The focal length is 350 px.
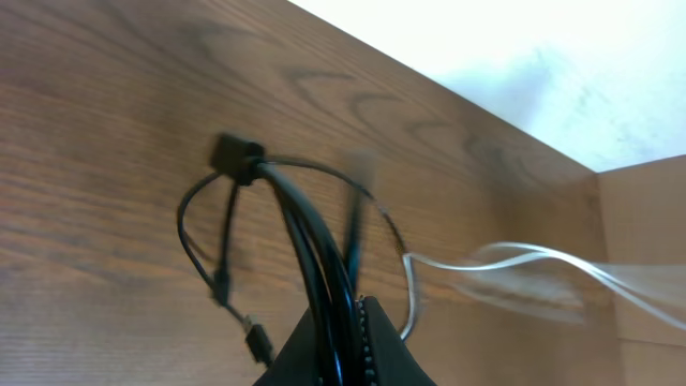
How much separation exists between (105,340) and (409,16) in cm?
47.3

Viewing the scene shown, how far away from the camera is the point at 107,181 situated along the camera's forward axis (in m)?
0.29

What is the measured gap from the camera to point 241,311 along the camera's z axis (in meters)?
0.33

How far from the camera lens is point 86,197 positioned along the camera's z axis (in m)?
0.28

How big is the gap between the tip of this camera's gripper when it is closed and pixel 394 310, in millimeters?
367

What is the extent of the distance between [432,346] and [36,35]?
527mm

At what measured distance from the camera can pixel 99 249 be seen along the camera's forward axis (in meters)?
0.28

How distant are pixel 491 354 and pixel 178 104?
545 millimetres

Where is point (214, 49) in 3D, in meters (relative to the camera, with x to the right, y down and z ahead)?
(-0.138, -0.151, 0.365)

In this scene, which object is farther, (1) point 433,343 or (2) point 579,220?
(2) point 579,220

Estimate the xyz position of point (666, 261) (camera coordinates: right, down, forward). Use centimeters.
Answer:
(72.0, 15.2, 77.5)

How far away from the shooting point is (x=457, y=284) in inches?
20.28

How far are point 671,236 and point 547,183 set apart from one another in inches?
12.83

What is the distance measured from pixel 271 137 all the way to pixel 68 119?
178mm

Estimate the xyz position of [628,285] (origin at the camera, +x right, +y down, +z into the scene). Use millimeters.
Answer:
(674, 220, 821)

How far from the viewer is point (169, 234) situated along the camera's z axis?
0.31 meters

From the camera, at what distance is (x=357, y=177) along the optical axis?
44.4 centimetres

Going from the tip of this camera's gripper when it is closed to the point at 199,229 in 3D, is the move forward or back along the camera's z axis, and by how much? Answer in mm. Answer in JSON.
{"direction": "forward", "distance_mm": 228}

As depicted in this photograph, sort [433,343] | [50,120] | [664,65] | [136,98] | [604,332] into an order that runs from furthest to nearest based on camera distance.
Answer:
[604,332] > [664,65] > [433,343] > [136,98] > [50,120]

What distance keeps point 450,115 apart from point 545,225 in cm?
32.4

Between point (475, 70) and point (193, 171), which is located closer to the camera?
point (193, 171)

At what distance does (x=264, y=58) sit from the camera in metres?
0.40

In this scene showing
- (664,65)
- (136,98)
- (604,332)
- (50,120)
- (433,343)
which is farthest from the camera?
(604,332)

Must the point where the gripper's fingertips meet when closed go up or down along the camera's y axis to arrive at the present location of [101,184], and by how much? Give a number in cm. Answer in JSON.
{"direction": "up", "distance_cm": 4.1}

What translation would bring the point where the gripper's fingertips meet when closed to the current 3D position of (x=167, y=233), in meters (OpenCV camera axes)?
(-0.157, 0.002, 0.212)

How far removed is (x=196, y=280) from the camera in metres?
0.31

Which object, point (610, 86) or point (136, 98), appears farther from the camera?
point (610, 86)
